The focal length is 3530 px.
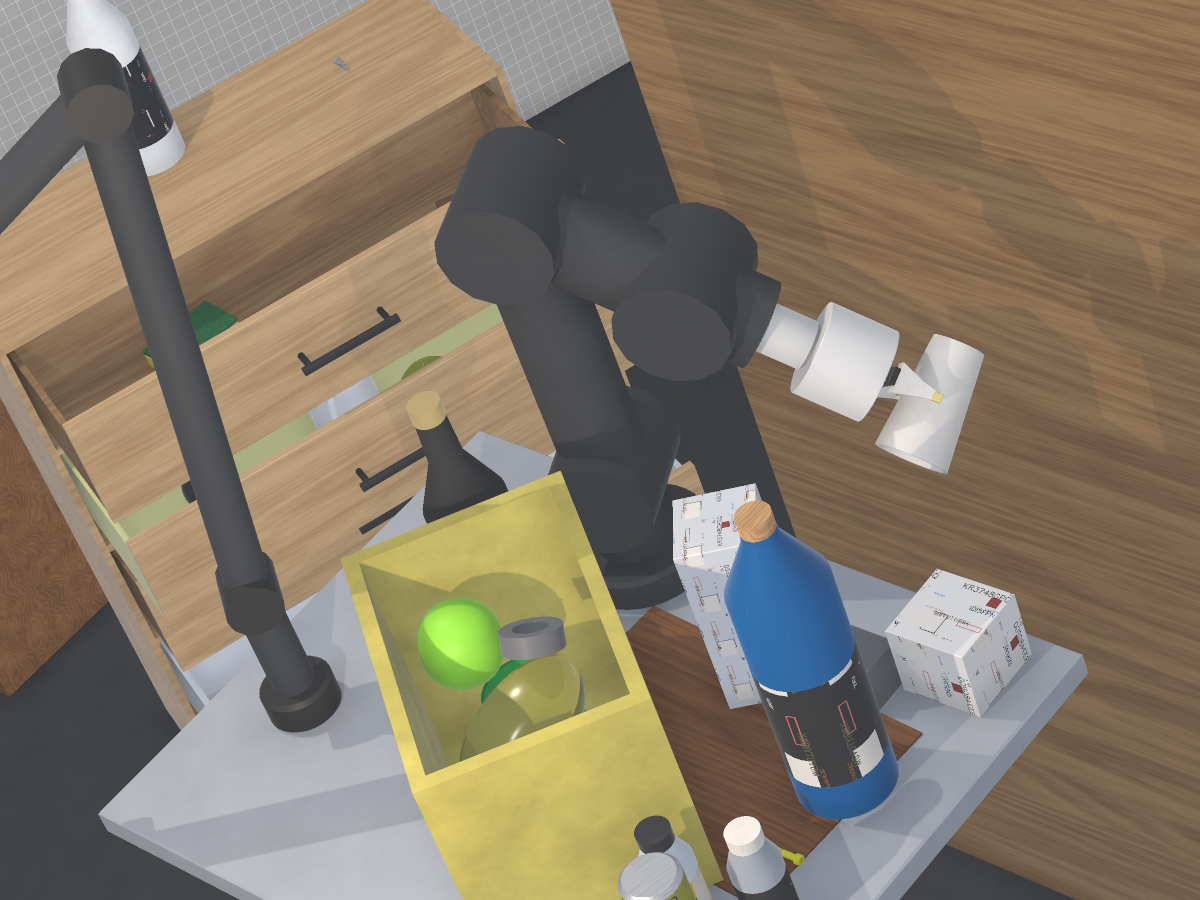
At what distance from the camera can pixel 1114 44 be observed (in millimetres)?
2957

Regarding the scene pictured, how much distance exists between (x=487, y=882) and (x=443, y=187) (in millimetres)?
1565

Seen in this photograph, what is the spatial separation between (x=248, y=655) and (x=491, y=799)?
1.685m

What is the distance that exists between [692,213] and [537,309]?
0.153m

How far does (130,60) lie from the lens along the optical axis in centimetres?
406.6

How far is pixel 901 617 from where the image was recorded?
295.5 centimetres

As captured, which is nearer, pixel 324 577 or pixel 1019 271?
pixel 1019 271

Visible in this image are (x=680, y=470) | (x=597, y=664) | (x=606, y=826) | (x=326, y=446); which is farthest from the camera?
(x=680, y=470)

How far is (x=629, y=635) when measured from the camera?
10.298 feet

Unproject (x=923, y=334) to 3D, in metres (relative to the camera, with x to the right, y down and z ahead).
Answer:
(0.315, -0.112, 3.437)

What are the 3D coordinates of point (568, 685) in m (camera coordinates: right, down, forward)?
(-0.026, 0.193, 2.895)

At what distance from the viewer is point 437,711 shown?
309.4 cm

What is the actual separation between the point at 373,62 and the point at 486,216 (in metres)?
1.361

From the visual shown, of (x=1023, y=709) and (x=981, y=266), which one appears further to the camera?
(x=981, y=266)

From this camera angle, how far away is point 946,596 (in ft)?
9.705

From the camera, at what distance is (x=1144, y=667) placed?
3583mm

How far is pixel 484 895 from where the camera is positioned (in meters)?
2.837

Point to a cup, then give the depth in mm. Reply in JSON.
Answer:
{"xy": [930, 420], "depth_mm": 2951}
